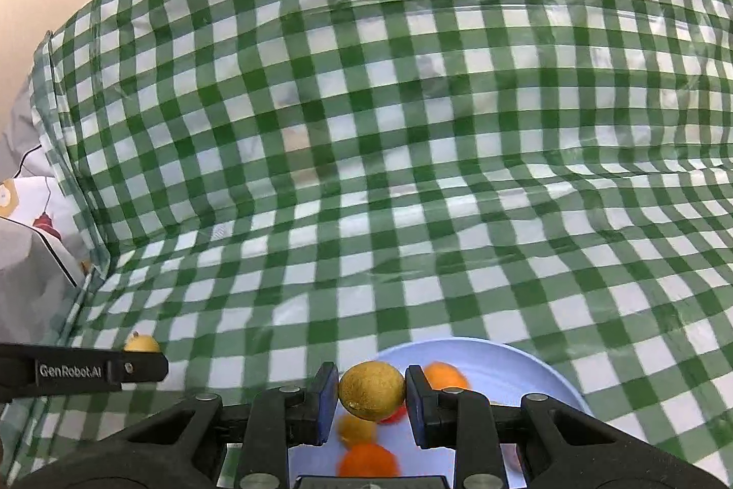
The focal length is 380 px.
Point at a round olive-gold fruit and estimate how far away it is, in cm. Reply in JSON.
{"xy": [372, 391], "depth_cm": 12.8}
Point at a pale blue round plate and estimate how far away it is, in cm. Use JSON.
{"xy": [538, 365], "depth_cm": 23.7}
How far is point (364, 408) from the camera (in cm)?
12.8
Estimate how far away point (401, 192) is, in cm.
45.6
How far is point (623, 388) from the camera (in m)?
0.233
